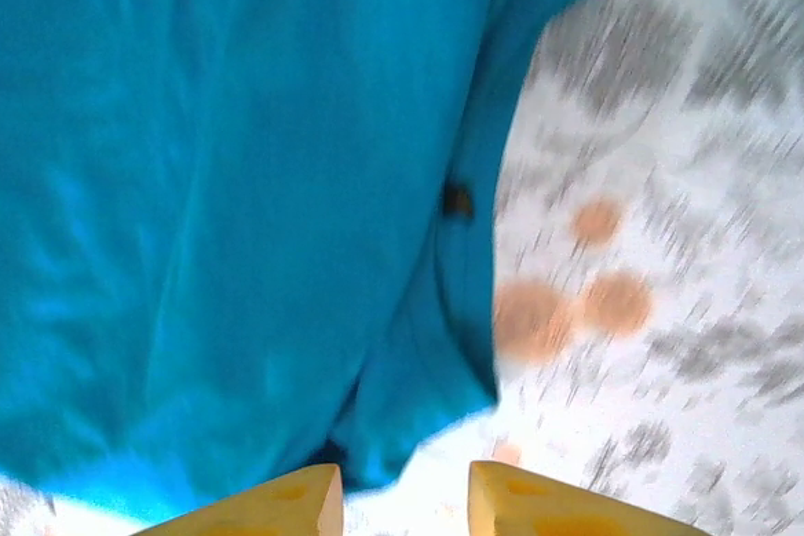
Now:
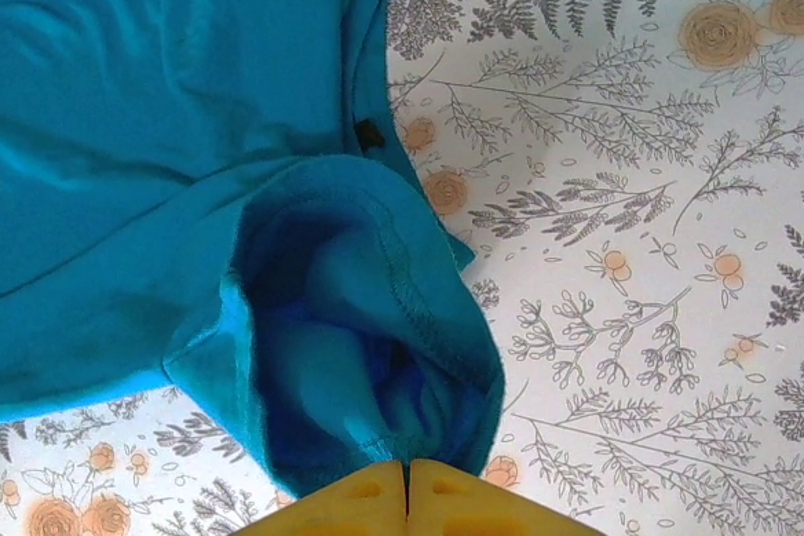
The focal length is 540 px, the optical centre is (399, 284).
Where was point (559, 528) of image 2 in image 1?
on the gripper
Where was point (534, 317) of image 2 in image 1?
[714, 481]
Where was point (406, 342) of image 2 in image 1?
moved
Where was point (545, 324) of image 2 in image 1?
[727, 492]
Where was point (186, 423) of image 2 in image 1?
hidden
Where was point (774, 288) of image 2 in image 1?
out of view
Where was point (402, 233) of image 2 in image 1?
moved
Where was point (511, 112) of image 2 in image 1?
[730, 212]
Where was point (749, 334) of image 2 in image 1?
out of view
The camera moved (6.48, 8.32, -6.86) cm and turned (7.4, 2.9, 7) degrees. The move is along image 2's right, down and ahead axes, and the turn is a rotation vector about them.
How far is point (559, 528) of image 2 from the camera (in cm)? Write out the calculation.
Same point in image 1: it moves with the camera, so can't triangulate
Estimated depth ≈ 6.7 cm
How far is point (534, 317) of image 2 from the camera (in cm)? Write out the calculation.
Same point in image 1: (714, 481)
Lens distortion: small
Without the rotation = (714, 481) rotated by (-7.4, -2.9, -7) degrees = (720, 517)
Disparity in y = 517 - 317 = 200 px
Pixels from centre = 517 - 284 = 233 px
Depth = (focal length × move down - pixels from centre × move ahead) / disparity = (540 × 8.32 - 233 × (-6.86)) / 200 = (4492.8 - (-1598.38)) / 200 = 6091.18 / 200 = 30.5 cm
